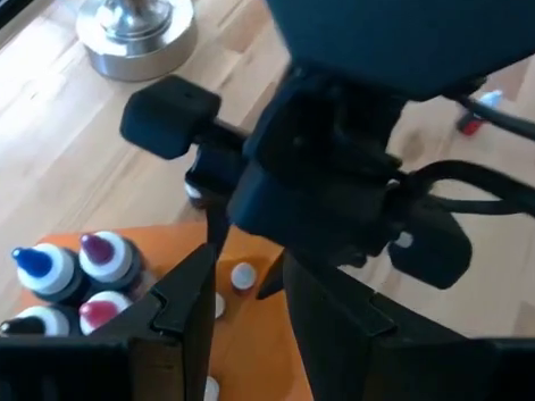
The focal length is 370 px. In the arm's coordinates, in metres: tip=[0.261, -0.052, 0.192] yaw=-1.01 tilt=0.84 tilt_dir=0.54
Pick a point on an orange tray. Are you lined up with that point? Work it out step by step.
Orange tray: pixel (256, 365)
Where the gripper would land if lowered vertically: (231, 345)
Error right in the image ≈ 0.018 m
Error up in the image ≈ -0.014 m
Image right, in the arm's axes = (cos(yaw), sin(yaw)) = (cos(-1.01), sin(-1.01)) = (0.532, -0.847)
Image up, in the arm's axes = (-sin(yaw), cos(yaw)) = (0.847, 0.532)
Move = error right × image right + error up × image up = 0.018 × (0.532, -0.847) + (-0.014) × (0.847, 0.532) = (-0.002, -0.023) m
Target = tip + move = (0.261, -0.052) + (-0.002, -0.023) = (0.259, -0.075) m
Distance to move = √((-0.002)² + (-0.023)²) = 0.023 m
Lined up (within 0.02 m)? 0.023 ≥ 0.02, so no
